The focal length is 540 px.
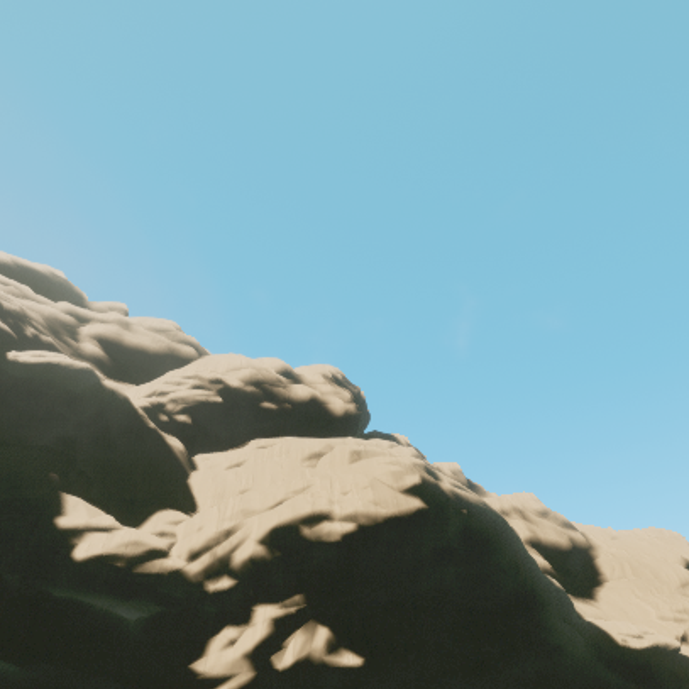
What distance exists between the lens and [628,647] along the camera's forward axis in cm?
5258

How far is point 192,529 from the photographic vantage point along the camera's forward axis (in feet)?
139

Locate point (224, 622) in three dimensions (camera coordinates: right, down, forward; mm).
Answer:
(-8331, 19671, 37833)

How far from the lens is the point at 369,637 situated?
122 ft

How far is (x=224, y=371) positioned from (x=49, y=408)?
22051mm

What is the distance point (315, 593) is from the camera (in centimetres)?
3827

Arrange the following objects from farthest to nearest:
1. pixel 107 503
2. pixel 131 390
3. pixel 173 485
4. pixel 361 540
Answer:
pixel 131 390, pixel 173 485, pixel 107 503, pixel 361 540

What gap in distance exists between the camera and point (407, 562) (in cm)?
4321

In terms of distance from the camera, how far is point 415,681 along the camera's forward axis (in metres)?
37.3

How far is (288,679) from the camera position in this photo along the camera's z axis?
3483cm

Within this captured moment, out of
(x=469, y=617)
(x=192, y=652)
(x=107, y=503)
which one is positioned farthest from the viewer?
(x=107, y=503)

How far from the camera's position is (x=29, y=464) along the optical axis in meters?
45.6

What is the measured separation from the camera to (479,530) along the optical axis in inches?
1932

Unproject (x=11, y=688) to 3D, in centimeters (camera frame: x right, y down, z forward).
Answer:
(-1683, 1758, 2791)

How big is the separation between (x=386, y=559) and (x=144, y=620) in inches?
710

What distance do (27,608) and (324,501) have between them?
20530 millimetres

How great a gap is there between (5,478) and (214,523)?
623 inches

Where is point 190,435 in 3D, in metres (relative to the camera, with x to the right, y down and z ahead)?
(-16.07, 9.93, 58.06)

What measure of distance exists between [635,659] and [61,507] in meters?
56.1

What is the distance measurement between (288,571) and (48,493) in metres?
19.6

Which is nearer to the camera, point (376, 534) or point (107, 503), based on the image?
point (376, 534)

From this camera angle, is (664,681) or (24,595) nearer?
(24,595)
